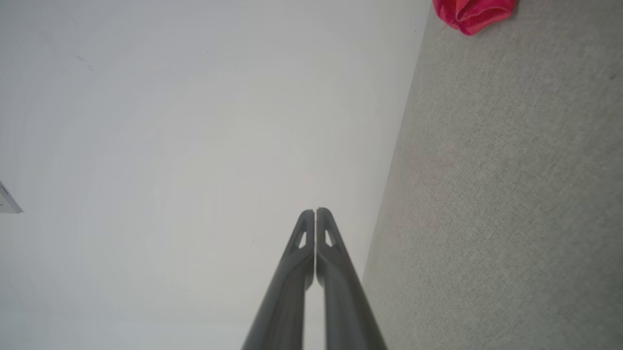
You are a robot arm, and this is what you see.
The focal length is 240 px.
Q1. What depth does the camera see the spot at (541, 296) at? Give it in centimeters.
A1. 13.6 cm.

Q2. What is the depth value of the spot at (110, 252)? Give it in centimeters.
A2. 59.6 cm.

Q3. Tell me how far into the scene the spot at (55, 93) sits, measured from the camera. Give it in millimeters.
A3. 444 mm.

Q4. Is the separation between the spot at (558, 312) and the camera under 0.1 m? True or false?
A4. False.

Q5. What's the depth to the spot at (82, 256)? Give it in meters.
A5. 0.598 m.

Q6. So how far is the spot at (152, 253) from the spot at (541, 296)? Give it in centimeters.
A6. 73.2 cm.

